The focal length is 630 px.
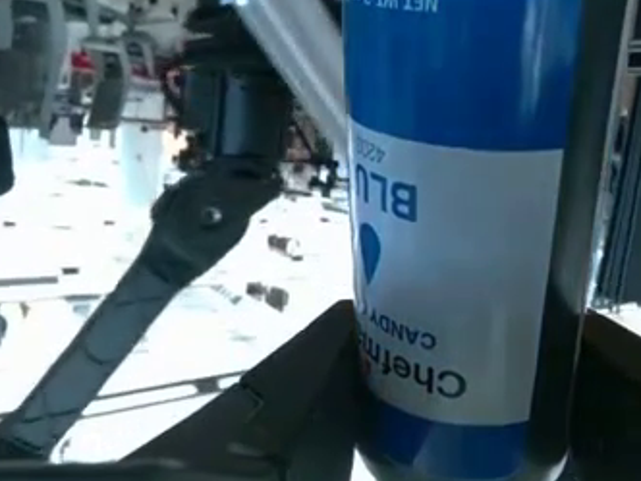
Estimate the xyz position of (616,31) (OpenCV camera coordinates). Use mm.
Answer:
(31, -22, 62)

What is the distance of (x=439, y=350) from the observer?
7.7 centimetres

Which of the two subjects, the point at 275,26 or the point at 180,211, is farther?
the point at 180,211

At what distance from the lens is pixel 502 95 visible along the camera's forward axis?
63mm

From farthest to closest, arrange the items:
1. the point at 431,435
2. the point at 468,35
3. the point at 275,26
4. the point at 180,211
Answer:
the point at 180,211
the point at 275,26
the point at 431,435
the point at 468,35

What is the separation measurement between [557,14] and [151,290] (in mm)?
467

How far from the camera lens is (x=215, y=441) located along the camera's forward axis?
6.4 centimetres

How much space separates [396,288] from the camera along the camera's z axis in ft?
0.25

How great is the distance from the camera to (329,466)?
78 mm

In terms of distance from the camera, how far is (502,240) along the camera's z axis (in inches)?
2.74

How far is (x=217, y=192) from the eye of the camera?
1.579 ft

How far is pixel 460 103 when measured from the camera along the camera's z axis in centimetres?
6.4

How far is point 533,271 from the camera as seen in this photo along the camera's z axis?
71 millimetres

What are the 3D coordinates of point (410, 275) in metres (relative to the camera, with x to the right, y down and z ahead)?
(0.011, 0.004, 0.075)

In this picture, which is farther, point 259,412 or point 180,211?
point 180,211

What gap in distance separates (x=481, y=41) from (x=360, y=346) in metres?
0.05

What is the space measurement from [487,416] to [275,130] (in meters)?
0.42

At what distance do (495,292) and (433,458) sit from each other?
0.084ft

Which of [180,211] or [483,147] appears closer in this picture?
[483,147]

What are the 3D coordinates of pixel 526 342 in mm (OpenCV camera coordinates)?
(25, 13, 75)

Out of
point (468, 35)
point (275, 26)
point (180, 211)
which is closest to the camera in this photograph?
point (468, 35)

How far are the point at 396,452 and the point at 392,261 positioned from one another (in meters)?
0.03
